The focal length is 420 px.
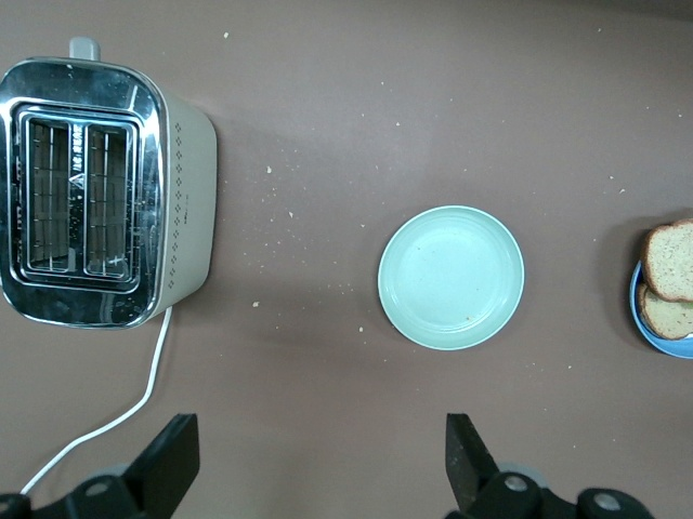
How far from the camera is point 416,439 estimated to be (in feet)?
2.048

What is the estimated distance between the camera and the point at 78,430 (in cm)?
60.8

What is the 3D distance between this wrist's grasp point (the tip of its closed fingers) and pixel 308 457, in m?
0.516

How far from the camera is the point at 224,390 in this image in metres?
0.605

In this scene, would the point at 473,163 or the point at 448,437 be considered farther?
the point at 473,163

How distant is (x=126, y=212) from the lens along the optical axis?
1.259 feet

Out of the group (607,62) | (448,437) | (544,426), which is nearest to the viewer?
(448,437)

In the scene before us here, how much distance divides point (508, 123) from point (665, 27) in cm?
23.2

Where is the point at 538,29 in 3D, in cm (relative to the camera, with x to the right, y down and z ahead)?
(24.5, -30.5, 53.9)

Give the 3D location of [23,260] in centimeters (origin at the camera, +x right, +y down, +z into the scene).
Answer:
(-30.3, -0.4, 38.5)

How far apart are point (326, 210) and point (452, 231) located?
17.3 centimetres

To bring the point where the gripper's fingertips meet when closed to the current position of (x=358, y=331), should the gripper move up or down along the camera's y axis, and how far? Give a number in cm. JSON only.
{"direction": "down", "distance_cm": 3.3}

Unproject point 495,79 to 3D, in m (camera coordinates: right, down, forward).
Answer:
(0.191, -0.243, 0.547)

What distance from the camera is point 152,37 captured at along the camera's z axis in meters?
0.531

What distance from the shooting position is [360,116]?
1.808 ft

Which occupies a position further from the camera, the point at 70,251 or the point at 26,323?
the point at 26,323

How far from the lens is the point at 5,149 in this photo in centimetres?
37.1

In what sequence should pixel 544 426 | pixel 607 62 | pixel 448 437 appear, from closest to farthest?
pixel 448 437 → pixel 607 62 → pixel 544 426

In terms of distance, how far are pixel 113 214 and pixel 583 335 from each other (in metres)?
0.624

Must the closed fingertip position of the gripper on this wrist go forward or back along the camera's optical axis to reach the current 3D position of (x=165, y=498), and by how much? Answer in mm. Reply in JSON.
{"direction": "back", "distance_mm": 41}

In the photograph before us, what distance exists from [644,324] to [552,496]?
23.81 inches

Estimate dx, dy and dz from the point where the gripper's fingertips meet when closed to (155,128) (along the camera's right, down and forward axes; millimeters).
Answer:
(-165, -185, 210)

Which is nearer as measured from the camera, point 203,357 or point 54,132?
point 54,132

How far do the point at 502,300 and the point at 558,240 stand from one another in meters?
0.113

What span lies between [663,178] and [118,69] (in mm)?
670

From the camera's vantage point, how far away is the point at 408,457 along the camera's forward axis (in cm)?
62.8

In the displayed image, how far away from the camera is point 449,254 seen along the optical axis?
576 mm
